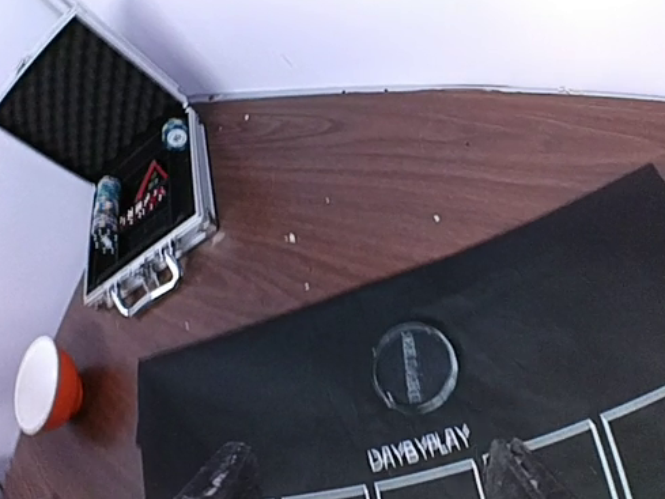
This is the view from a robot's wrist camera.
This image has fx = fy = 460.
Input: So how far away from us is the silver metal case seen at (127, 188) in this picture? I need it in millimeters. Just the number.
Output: 604
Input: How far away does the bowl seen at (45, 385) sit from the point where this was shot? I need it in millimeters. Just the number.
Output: 492
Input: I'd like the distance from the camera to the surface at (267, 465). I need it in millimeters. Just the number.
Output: 329
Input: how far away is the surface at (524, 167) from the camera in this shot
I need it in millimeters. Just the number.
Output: 332
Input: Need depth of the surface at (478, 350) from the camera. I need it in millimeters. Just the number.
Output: 287
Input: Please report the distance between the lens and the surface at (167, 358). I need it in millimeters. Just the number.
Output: 418
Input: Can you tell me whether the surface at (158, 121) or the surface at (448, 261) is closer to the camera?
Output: surface at (448, 261)
